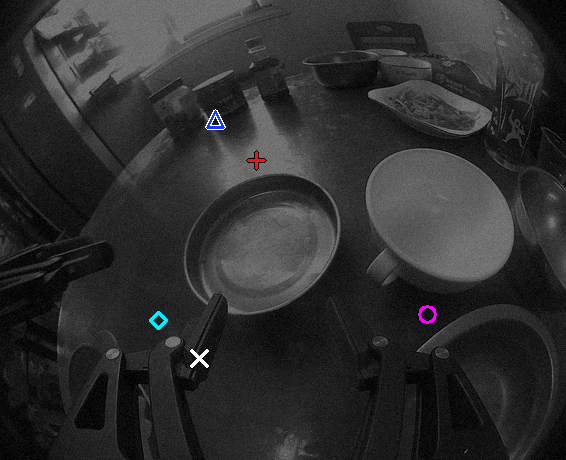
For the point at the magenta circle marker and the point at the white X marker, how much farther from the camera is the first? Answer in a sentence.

Depth difference is 4.7 centimeters.

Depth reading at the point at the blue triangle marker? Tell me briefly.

Looks like 41.1 centimeters.

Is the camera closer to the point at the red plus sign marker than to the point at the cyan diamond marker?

No.

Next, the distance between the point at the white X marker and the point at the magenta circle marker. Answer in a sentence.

It's about 14.1 centimeters.

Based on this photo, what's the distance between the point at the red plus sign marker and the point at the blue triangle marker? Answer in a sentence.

I get 23.9 centimeters.

